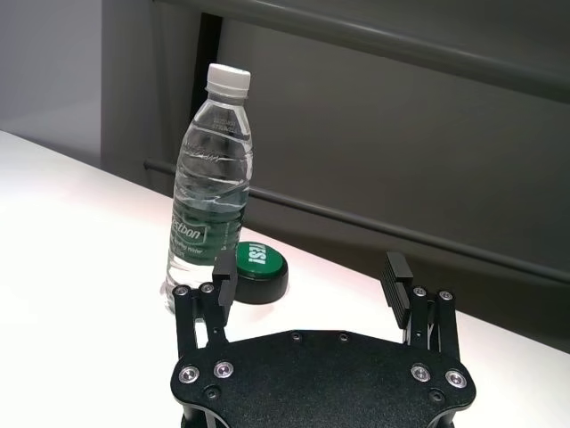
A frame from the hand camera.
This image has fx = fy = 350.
Q: Relative to the camera, is the bottle at (209, 187) nearer than the point at (126, 135)? True or false?
A: True.
Q: How far is the point at (37, 190) from where the picture was taken?
A: Estimated at 18.7 inches.
Q: how much behind the point at (443, 367) is the point at (15, 149)
A: Roughly 18.3 inches farther from the camera.
Q: Give the 3D distance separating the bottle at (209, 187) and the point at (485, 161).
A: Roughly 30.5 inches in a straight line.
Q: What is the depth value of the point at (517, 261)?
A: 28.5 inches.
Q: Is the point at (142, 103) nearer the camera than the point at (485, 161) is? True or false?
A: True.
Q: The point at (142, 103) to the point at (126, 135), how far?
A: 2.9 inches or so.
